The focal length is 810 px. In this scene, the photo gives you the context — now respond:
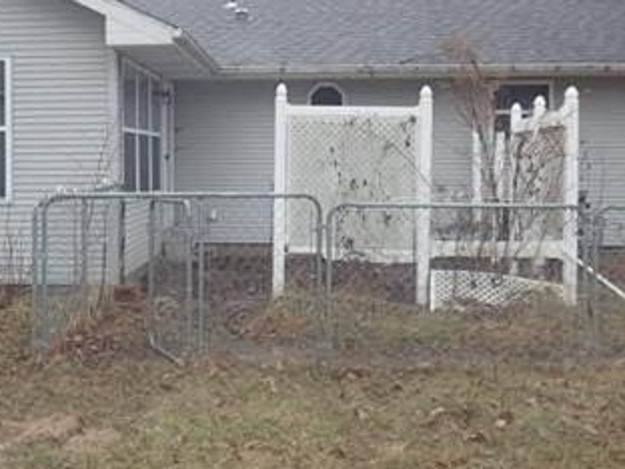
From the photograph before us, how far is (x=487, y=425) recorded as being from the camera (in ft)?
15.3

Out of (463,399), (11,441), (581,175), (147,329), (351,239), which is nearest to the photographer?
(11,441)

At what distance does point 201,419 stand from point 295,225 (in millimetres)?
3377

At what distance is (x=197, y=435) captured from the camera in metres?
4.34

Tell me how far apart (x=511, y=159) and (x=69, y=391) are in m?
5.26

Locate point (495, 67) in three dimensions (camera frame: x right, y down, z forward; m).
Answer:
(2.64, -2.45, 11.99)

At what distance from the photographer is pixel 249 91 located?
12.3m

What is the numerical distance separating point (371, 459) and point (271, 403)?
912 millimetres

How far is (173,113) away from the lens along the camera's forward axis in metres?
12.1

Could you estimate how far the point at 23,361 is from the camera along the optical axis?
565 cm

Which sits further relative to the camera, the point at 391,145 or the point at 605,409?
the point at 391,145

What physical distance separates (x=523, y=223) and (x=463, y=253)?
620 millimetres

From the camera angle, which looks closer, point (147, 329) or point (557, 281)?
point (147, 329)

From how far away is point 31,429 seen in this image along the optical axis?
14.5 ft

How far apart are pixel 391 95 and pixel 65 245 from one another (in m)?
7.08

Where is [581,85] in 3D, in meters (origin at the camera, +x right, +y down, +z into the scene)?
(4.03, -2.28, 12.65)

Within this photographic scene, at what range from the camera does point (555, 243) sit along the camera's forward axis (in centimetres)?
767

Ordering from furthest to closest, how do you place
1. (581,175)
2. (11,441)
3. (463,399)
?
(581,175) > (463,399) > (11,441)

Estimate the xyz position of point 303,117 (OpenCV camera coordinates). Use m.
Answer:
(-0.09, -1.11, 7.61)

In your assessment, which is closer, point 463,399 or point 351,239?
point 463,399

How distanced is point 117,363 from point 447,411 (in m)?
2.27

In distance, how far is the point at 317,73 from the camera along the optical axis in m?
11.9

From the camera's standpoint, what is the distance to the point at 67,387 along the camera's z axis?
5.15 metres
